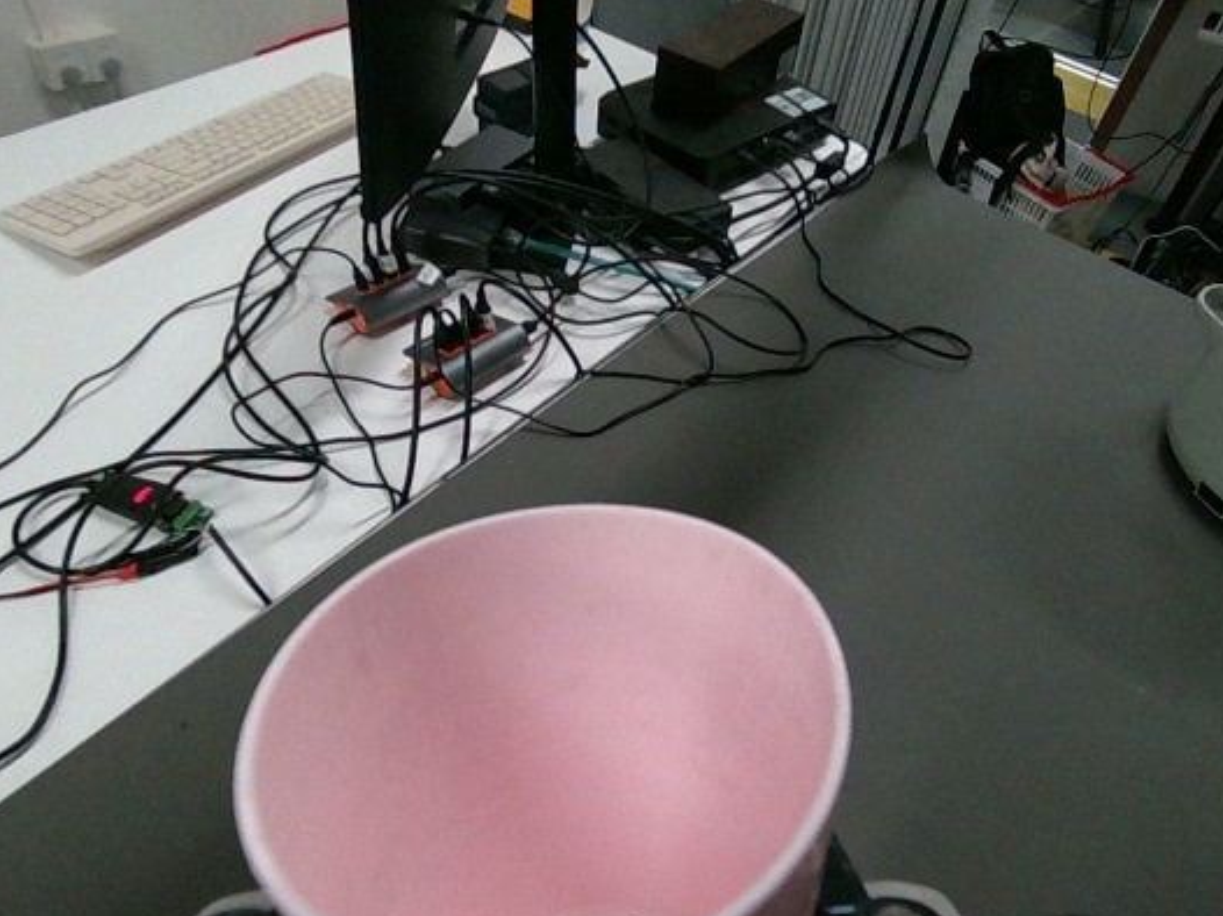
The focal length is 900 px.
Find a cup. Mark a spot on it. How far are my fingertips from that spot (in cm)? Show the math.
Where the fingertips would meet: pixel (594, 868), depth: about 16.4 cm
Cup: pixel (552, 728), depth: about 15.6 cm
Forward = object depth - fingertip depth = 15.6 - 16.4 = -0.8 cm
Right of the fingertips: about -0.7 cm
Down from the fingertips: about -2.8 cm
Total distance = sqrt(forward^2 + right^2 + down^2) = sqrt((-0.8)^2 + (-0.7)^2 + (-2.8)^2) = 3.0 cm
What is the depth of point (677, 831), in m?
0.163
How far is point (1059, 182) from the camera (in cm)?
230.1
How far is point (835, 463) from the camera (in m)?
0.785
